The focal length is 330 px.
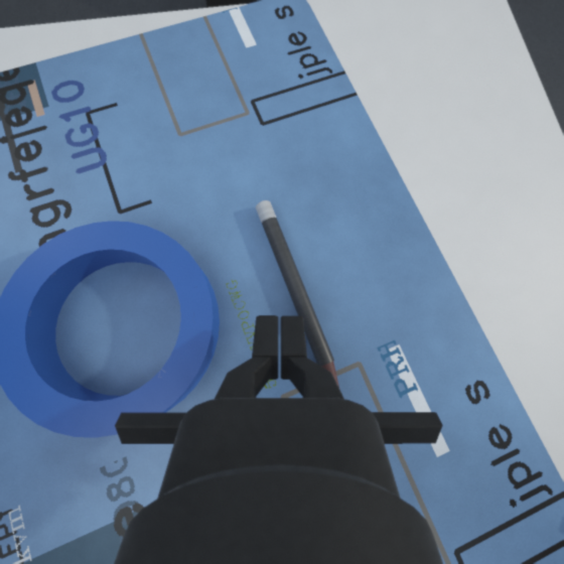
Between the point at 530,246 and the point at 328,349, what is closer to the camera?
the point at 328,349

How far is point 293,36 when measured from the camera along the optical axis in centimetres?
24.0

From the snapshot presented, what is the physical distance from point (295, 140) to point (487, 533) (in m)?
0.252

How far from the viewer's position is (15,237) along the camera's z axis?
0.197m

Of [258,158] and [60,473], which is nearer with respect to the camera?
[60,473]

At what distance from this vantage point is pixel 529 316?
200mm

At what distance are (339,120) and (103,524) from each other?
27.3 centimetres

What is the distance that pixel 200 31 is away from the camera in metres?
0.237

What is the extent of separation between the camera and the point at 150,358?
0.607 ft

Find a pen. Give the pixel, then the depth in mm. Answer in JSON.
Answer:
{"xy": [296, 287], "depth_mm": 187}

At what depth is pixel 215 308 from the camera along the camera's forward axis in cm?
17.9

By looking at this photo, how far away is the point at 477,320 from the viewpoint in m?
0.198

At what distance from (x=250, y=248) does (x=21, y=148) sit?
161mm

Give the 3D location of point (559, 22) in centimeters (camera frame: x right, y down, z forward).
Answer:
(125.5, -117.3, 148.7)

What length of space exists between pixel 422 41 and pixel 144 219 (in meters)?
0.239

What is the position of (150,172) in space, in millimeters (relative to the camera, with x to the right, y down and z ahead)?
(-84, -70, 211)

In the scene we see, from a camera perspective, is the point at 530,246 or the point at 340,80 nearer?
the point at 530,246

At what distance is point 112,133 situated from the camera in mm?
216
